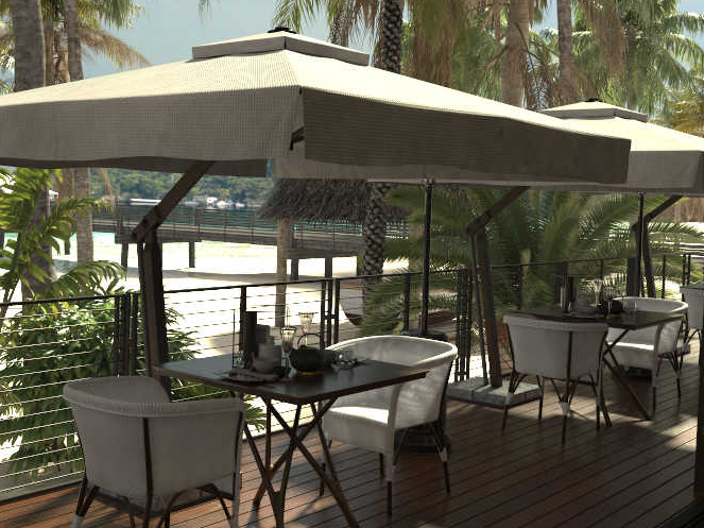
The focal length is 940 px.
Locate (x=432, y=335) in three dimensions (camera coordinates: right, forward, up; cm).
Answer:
(49, 583, -43)

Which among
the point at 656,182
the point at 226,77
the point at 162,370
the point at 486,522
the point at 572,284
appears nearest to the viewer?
the point at 226,77

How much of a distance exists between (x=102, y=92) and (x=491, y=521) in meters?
2.76

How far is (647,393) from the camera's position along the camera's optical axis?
26.1 feet

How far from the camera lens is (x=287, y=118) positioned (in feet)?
8.88

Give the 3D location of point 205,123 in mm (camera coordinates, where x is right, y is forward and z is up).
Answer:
(-461, 2929, 441)

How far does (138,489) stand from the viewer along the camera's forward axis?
11.6 feet

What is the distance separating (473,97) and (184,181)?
1508 mm

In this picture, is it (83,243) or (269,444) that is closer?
(269,444)

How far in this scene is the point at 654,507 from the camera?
4996 mm

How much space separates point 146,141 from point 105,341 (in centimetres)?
777

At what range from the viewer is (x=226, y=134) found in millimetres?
2871

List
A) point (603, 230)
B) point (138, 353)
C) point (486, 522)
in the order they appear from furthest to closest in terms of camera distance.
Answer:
1. point (603, 230)
2. point (138, 353)
3. point (486, 522)

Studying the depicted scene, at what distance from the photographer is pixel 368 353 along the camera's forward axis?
525 cm

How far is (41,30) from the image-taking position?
37.0 ft

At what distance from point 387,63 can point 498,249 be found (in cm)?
322

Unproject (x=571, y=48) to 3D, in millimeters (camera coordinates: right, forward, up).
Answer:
(4992, 21417, 4904)

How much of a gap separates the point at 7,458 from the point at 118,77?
8.80 meters

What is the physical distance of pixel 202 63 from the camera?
3930mm

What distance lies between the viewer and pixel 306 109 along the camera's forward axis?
2.70m

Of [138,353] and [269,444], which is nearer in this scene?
[269,444]

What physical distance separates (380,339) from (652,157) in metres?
1.90

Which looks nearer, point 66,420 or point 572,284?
point 572,284
